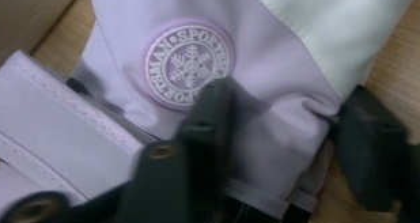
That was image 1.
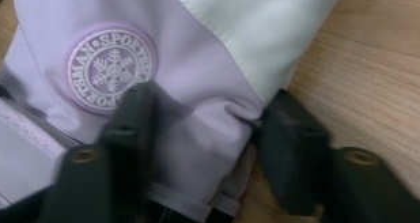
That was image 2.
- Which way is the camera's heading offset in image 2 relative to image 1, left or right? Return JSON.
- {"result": "right"}
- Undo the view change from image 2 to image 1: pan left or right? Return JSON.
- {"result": "right"}
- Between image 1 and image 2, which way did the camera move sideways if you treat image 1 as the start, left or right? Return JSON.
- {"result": "right"}
